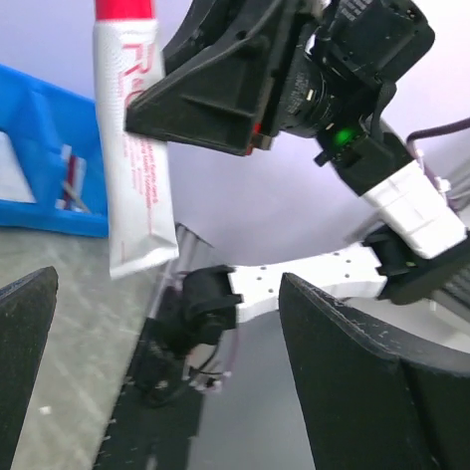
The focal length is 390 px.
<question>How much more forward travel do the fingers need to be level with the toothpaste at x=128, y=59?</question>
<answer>10.0 cm.</answer>
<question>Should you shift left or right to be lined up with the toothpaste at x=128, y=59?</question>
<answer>Left.</answer>
